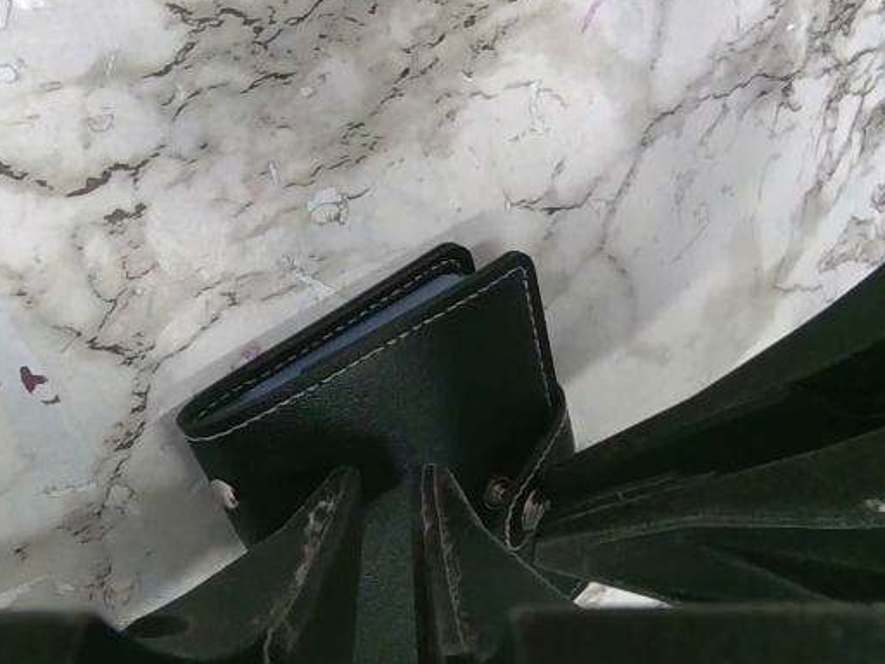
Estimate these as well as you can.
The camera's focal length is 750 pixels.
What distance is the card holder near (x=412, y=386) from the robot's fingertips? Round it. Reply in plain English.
About 2 cm from the card holder.
